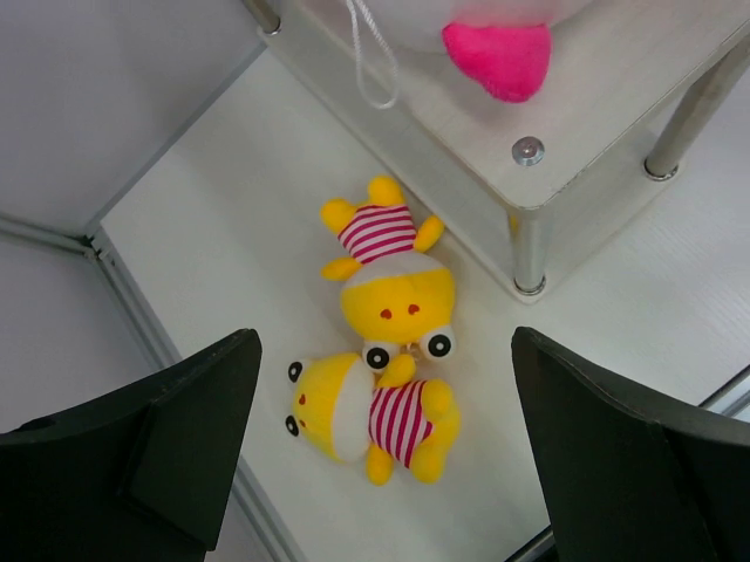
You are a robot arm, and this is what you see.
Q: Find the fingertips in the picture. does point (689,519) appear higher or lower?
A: Point (689,519) is lower in the picture.
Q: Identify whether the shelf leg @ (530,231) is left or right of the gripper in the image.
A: Going by the photo, right.
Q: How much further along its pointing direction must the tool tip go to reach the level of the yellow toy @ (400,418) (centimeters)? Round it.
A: Approx. 10 cm.
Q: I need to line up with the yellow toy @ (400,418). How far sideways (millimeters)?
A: From here, 17 mm to the right.
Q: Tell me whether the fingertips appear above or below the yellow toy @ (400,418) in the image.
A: In the image, the fingertips are above the yellow toy @ (400,418).
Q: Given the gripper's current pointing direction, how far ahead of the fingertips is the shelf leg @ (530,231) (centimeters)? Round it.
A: Something like 10 cm.
